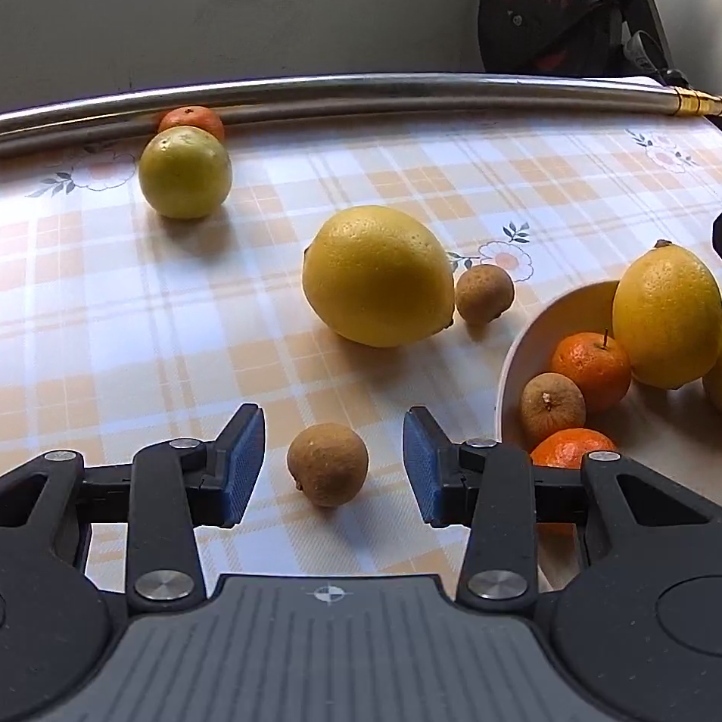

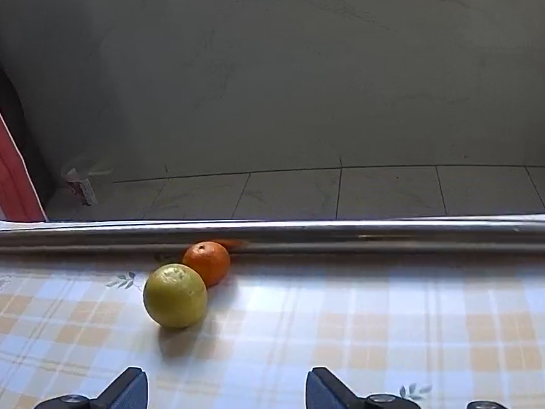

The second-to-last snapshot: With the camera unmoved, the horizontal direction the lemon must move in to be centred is left.
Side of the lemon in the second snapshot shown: left.
